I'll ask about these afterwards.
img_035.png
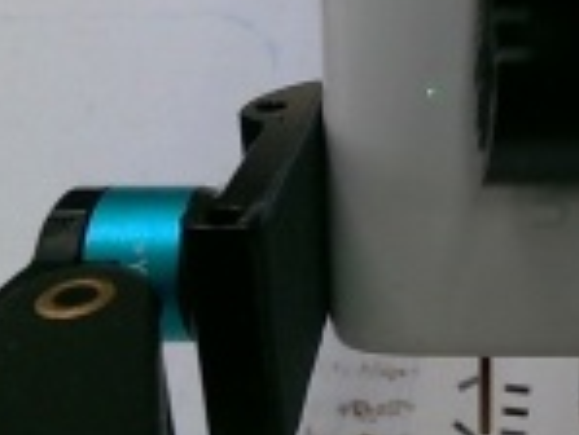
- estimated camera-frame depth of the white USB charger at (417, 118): 3.5 in.
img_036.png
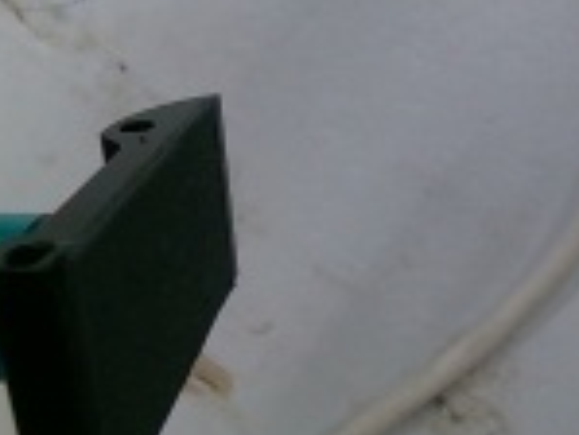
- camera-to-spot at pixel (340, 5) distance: 8.0 in.
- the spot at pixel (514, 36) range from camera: 7.6 in.
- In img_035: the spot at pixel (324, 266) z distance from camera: 3.9 in.
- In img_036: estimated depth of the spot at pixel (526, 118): 7.7 in.
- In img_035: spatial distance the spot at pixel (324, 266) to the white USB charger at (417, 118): 0.8 in.
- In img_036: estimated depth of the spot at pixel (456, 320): 8.1 in.
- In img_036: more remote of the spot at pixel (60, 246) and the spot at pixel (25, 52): The spot at pixel (25, 52).
